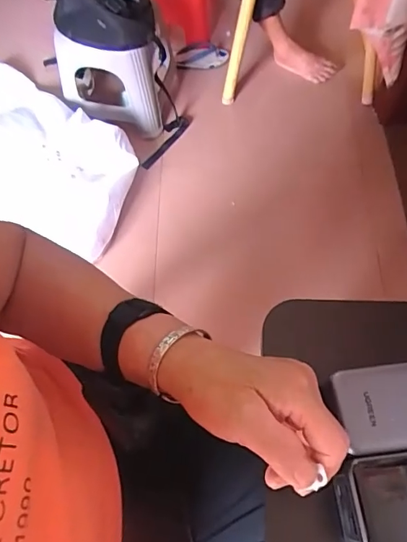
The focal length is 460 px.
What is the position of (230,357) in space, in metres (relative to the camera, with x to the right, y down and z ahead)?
(0.018, 0.057, 0.301)

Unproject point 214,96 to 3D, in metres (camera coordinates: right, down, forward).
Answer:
(0.038, -0.583, 1.506)

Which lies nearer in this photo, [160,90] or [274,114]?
[160,90]

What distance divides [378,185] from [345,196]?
0.114 metres

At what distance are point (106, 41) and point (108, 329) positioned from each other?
101.8cm

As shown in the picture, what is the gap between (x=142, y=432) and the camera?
1.110ft

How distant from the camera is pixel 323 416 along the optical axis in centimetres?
27.1

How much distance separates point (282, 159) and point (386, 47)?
468 millimetres

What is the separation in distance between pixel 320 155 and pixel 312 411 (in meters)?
1.407

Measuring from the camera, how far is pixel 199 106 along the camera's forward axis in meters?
1.499

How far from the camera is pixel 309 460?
10.65 inches

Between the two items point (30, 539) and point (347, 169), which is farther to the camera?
point (347, 169)

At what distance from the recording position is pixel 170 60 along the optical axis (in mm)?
1410

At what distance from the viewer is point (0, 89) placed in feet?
4.537

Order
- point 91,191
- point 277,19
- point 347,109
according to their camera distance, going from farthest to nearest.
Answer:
1. point 347,109
2. point 277,19
3. point 91,191

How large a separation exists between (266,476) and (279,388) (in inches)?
2.84

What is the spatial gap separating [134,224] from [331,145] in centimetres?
71.7

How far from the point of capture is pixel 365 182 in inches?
58.76

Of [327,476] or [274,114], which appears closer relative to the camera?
[327,476]

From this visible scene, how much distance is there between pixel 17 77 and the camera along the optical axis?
1.411 m

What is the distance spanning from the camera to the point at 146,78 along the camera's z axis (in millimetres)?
1246

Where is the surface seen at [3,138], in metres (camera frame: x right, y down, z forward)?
(-0.572, -0.381, 1.314)

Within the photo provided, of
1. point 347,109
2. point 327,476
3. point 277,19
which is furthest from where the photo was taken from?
point 347,109
